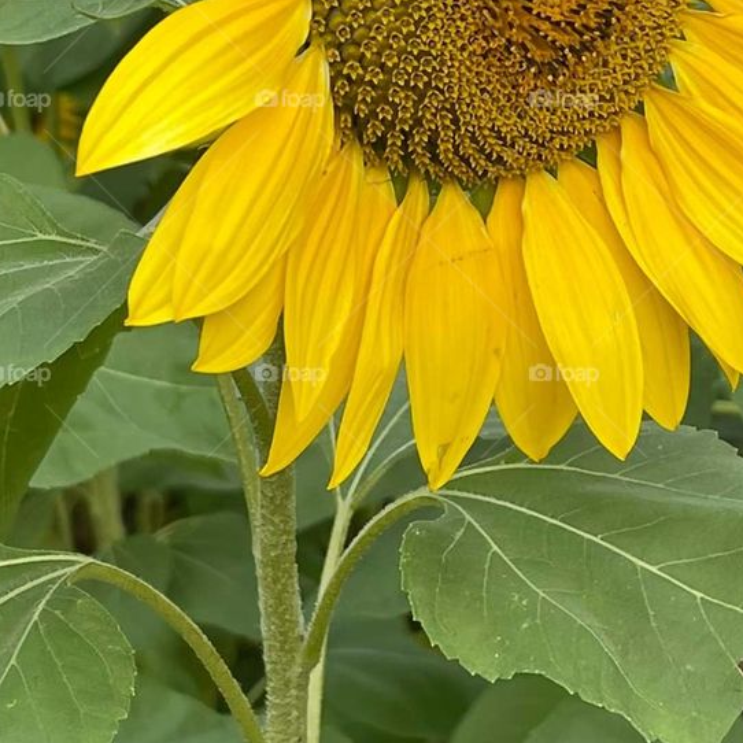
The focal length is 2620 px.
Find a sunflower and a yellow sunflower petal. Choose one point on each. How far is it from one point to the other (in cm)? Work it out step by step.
Sunflower: at (535, 4), depth ≈ 54.8 cm
Yellow sunflower petal: at (380, 332), depth ≈ 52.3 cm
Difference in the image plane ≈ 7.2 cm
Depth difference = 54.8 − 52.3 = 2.5 cm
Distance = √(difference in the image plane² + depth difference²) = √(7.2² + 2.5²) = 7.6 cm
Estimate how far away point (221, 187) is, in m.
0.492
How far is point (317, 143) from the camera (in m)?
0.513
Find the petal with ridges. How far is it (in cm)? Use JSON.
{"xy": [193, 74], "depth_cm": 48.4}
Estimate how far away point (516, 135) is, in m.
0.550
